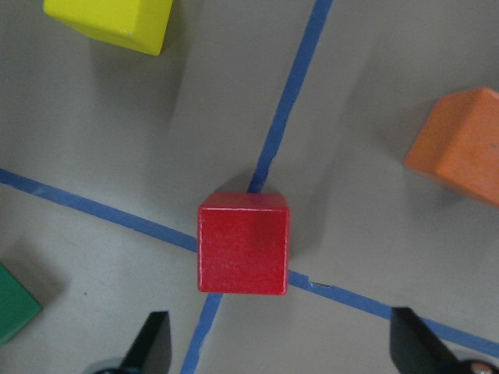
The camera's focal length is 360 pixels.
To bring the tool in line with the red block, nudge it left.
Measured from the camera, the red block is 0.191 m away.
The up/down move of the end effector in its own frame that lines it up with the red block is 0.034 m up.
